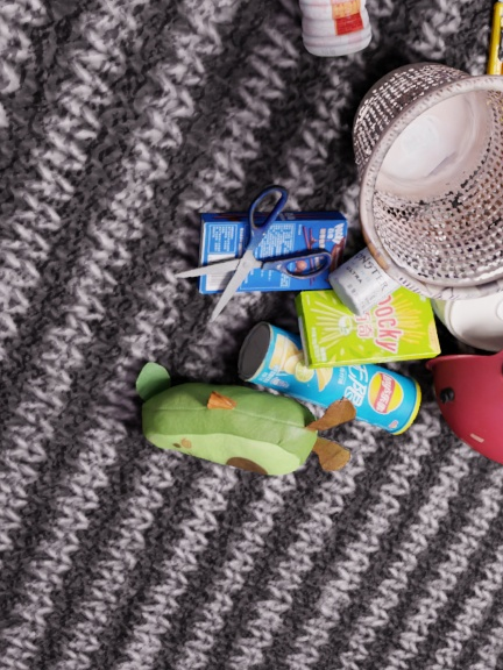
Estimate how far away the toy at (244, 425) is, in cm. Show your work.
Opposite edges: (140, 410), (349, 452)
Actual span across the line of sight ~ 23.5 cm
Span in pixels = sqrt((349 - 140)**2 + (452 - 410)**2) = 213 px
Focal length ~ 1070 px
Distance from the camera = focal length * actual span / span in pixels = 1070 * 23.5 / 213 = 118.1 cm
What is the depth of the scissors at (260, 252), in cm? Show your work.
Opposite edges: (173, 275), (347, 225)
Actual span across the line of sight ~ 19.1 cm
Span in pixels = sqrt((347 - 173)**2 + (275 - 225)**2) = 181 px
Distance from the camera = focal length * actual span / span in pixels = 1070 * 19.1 / 181 = 112.9 cm
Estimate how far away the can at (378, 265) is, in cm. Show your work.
Opposite edges: (362, 204), (435, 294)
Actual span across the line of sight ~ 12.7 cm
Span in pixels = sqrt((435 - 362)**2 + (294 - 204)**2) = 116 px
Distance from the camera = focal length * actual span / span in pixels = 1070 * 12.7 / 116 = 117.1 cm
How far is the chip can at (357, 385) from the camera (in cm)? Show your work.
Opposite edges: (241, 346), (417, 414)
Actual span across the line of sight ~ 21.7 cm
Span in pixels = sqrt((417 - 241)**2 + (414 - 346)**2) = 189 px
Distance from the camera = focal length * actual span / span in pixels = 1070 * 21.7 / 189 = 122.9 cm
